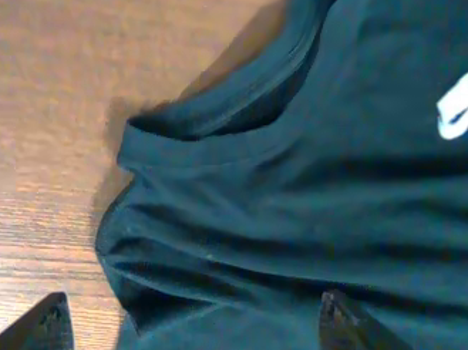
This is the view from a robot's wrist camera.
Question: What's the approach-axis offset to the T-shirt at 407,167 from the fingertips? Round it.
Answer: Roughly 7 inches

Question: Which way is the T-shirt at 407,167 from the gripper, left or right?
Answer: Right

